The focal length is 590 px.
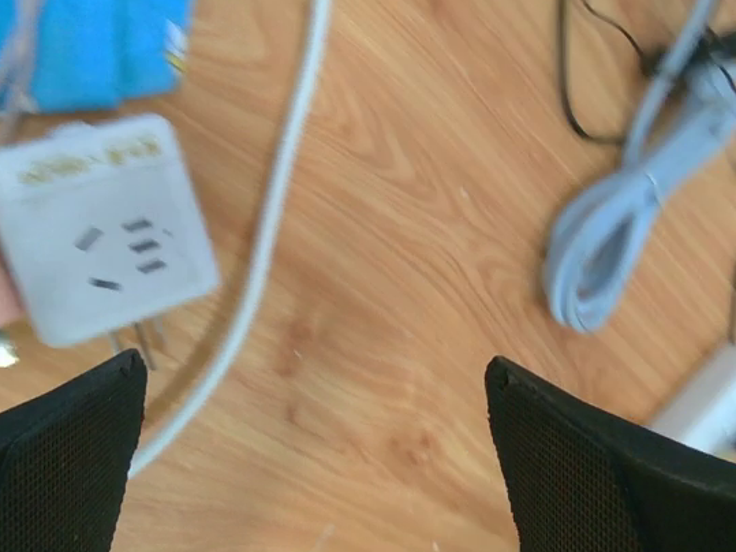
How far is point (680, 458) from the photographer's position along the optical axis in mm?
86

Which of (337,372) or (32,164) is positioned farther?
(337,372)

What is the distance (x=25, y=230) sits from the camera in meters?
0.15

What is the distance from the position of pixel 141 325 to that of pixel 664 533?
7.72 inches

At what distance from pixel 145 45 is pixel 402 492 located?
23.3 cm

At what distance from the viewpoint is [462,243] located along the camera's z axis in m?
0.31

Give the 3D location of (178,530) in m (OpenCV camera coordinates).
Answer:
(-0.079, 0.106, 0.236)

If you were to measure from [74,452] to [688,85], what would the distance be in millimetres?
396

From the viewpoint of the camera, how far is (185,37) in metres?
0.23

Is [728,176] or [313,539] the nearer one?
[313,539]

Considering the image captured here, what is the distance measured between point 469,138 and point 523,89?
0.05 metres

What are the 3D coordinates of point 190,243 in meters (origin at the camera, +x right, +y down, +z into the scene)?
(-0.055, -0.010, 0.178)

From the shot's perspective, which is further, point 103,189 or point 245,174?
point 245,174

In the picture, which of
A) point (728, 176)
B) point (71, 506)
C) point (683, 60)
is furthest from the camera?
point (728, 176)

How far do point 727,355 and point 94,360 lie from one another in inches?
16.01

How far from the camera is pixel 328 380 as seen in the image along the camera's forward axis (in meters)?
0.27

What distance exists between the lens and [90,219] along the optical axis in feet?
0.53

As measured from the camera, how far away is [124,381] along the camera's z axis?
0.12 metres

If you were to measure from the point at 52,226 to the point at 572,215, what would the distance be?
0.886ft

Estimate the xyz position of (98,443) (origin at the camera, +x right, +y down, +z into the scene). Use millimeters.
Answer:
(-53, 33, 111)

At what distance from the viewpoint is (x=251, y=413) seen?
252 mm

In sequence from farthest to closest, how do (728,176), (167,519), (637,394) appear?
(728,176) > (637,394) > (167,519)

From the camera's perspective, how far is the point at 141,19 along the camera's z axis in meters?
0.21
